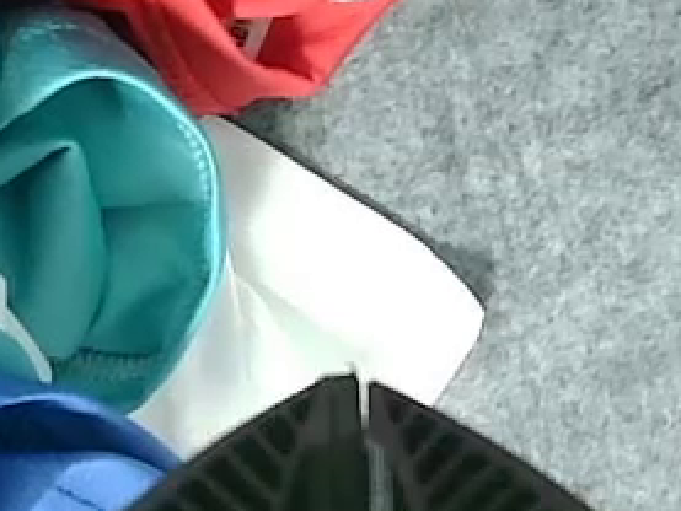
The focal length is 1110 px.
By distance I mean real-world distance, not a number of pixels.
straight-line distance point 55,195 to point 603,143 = 0.108 meters
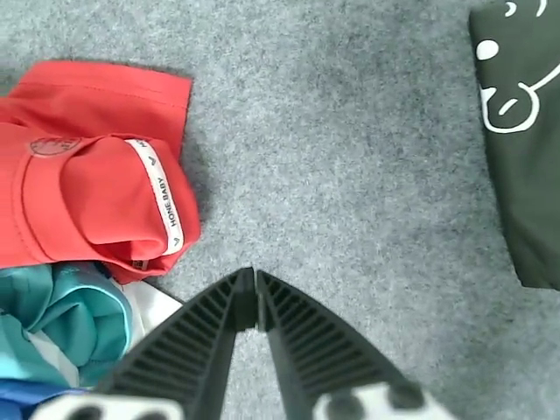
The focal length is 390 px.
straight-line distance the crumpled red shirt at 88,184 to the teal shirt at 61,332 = 0.091 meters
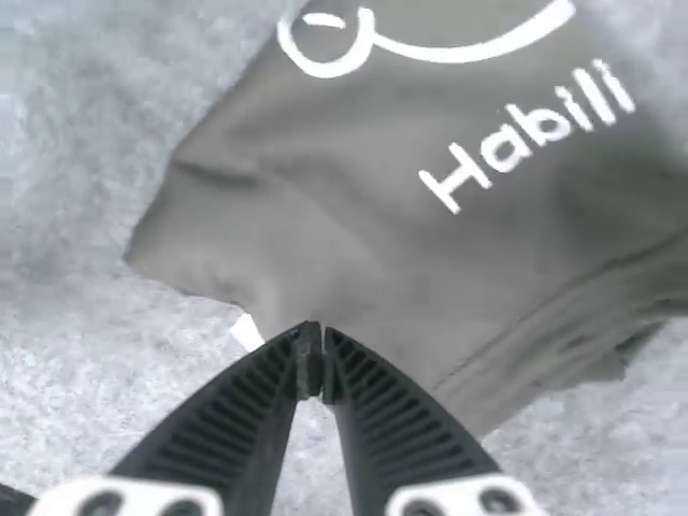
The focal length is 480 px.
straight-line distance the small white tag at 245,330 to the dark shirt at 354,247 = 0.071 meters
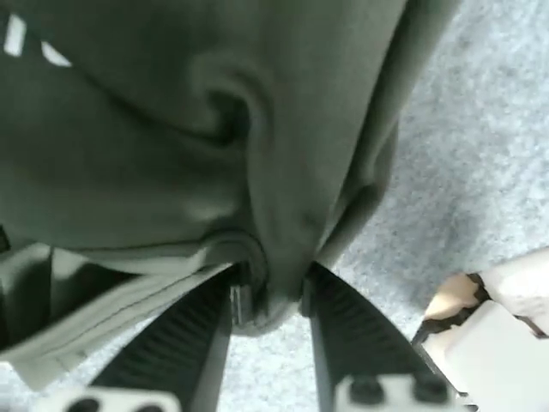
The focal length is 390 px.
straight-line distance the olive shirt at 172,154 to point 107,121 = 0.020 meters
